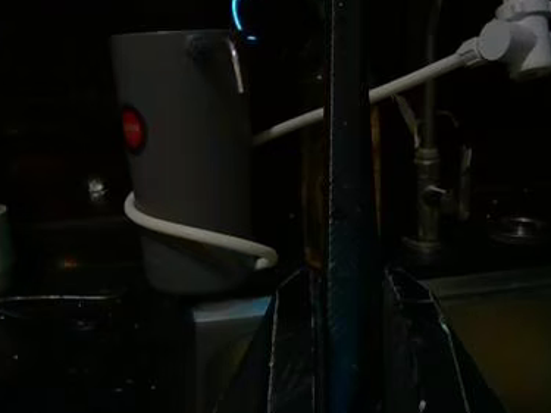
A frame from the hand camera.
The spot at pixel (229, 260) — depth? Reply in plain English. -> Along the camera's viewing axis, the spot at pixel (229, 260) is 0.576m out.
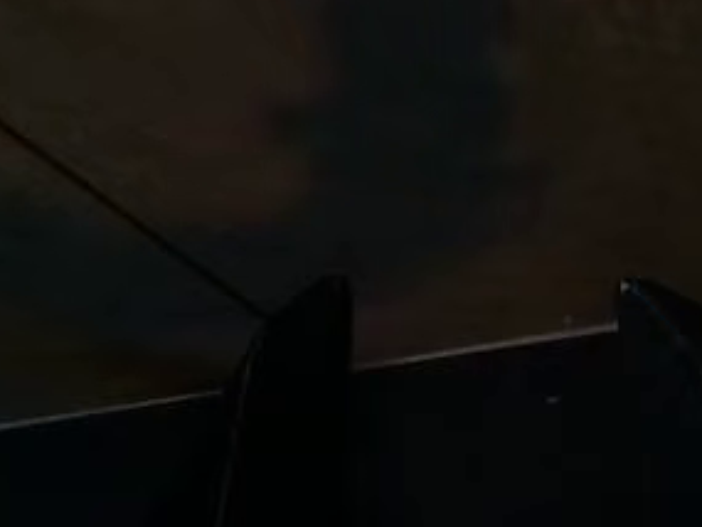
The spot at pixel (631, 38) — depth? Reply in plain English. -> Along the camera's viewing axis, the spot at pixel (631, 38) is 0.304m out.
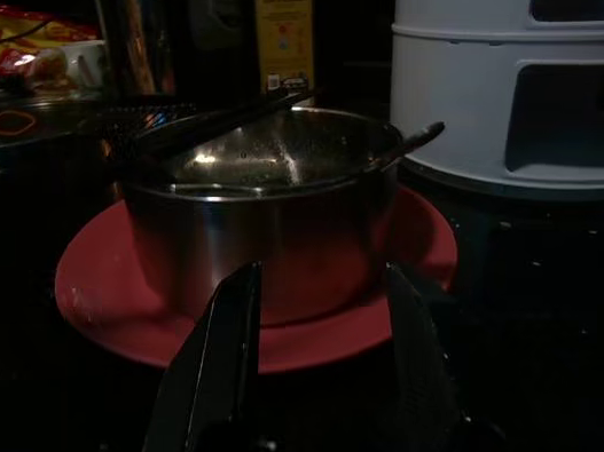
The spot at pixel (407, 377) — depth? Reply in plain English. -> Along the camera's viewing axis, the spot at pixel (407, 377) is 0.087m out.
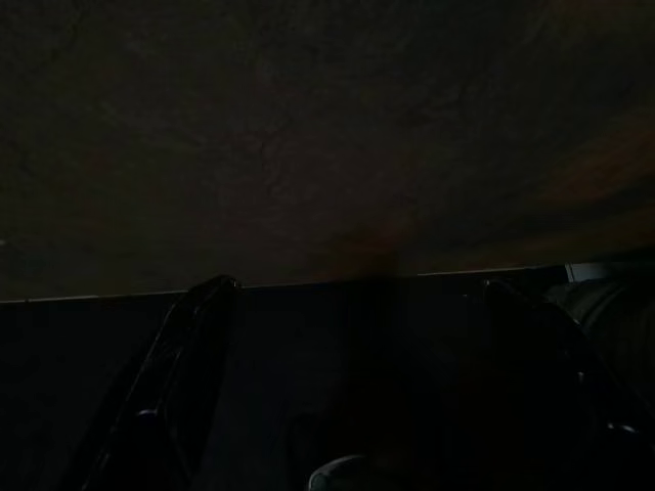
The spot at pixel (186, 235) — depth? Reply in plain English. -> Along the camera's viewing axis, the spot at pixel (186, 235) is 0.407m out.
